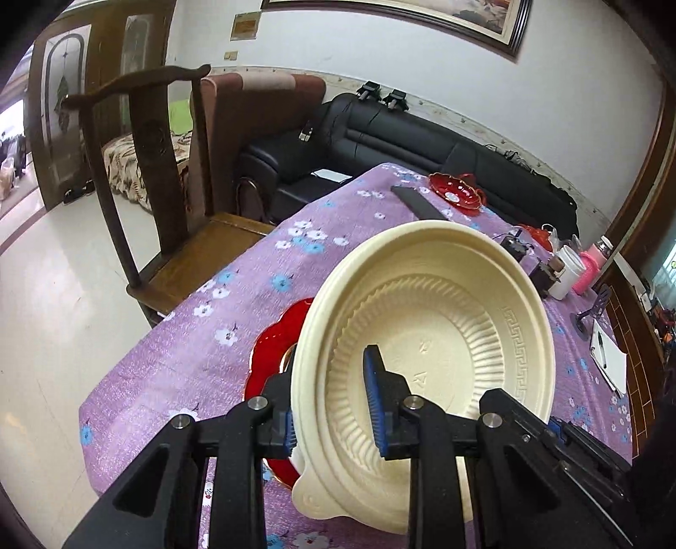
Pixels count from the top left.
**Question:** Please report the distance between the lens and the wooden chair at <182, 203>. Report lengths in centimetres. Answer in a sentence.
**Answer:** The camera is separated from the wooden chair at <182, 203> by 60.9cm.

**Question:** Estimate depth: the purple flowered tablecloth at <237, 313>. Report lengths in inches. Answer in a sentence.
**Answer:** Looking through the camera, the purple flowered tablecloth at <237, 313> is about 9.9in away.

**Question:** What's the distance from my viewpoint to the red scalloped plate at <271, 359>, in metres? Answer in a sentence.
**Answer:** The red scalloped plate at <271, 359> lies at roughly 0.194m from the camera.

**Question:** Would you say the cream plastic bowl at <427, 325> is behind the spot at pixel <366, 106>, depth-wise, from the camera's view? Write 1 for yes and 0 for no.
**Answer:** 0

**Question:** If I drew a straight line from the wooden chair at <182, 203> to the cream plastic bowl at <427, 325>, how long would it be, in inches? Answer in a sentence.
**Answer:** The distance from the wooden chair at <182, 203> to the cream plastic bowl at <427, 325> is 28.3in.

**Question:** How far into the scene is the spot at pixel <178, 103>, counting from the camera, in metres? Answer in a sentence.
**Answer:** From the lens, the spot at pixel <178, 103> is about 1.557m away.

